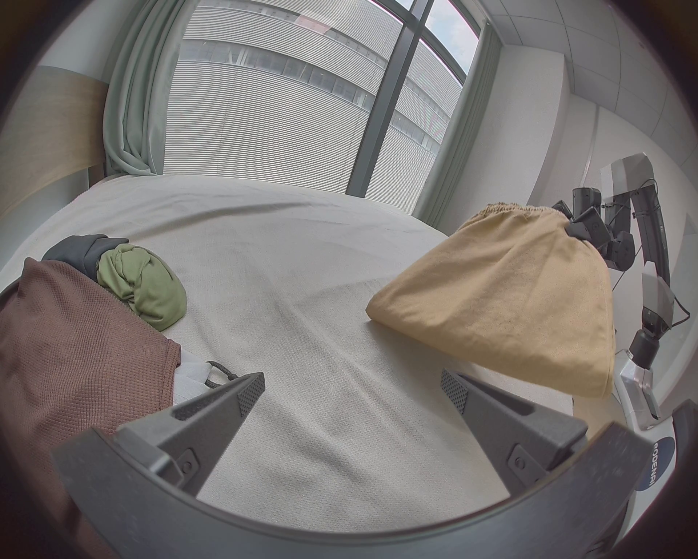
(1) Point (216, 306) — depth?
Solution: about 189 millimeters
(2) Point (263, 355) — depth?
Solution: about 165 millimeters
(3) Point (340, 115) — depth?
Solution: about 1023 millimeters
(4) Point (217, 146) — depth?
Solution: about 750 millimeters
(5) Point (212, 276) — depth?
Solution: about 223 millimeters
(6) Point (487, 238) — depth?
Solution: about 199 millimeters
